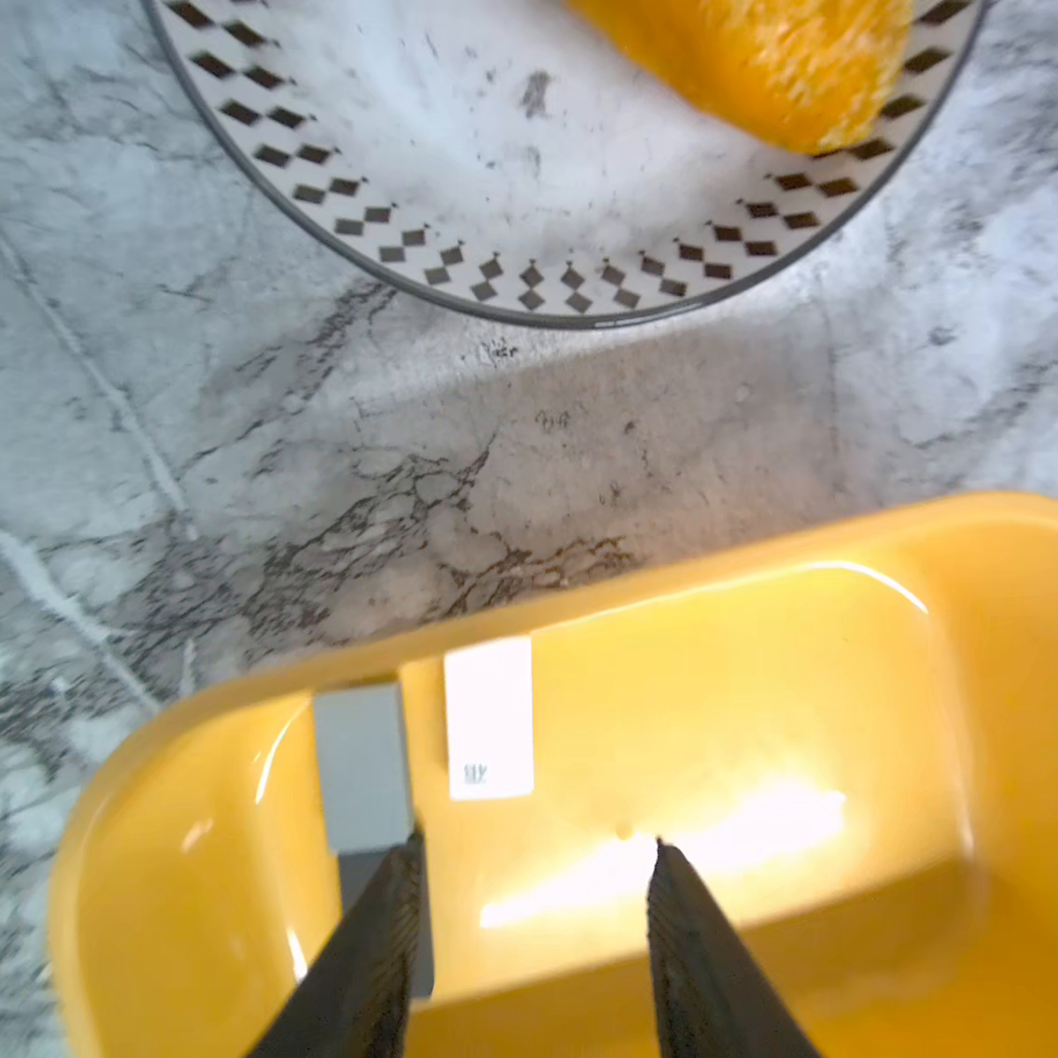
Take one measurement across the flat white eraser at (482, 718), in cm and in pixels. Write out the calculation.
Physical size: about 2.4 cm
Edges: (446, 720), (533, 717)
Size in pixels = sqrt((533 - 446)^2 + (720 - 717)^2) = 87 px
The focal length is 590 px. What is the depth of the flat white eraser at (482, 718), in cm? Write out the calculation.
Depth = focal length * physical size / size in pixels = 590 * 2.4 / 87 = 16.3 cm
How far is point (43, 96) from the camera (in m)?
0.166
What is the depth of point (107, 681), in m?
0.178
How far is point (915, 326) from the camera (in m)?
0.174
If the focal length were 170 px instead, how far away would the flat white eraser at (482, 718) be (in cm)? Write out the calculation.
Depth = focal length * physical size / size in pixels = 170 * 2.4 / 87 = 4.7 cm
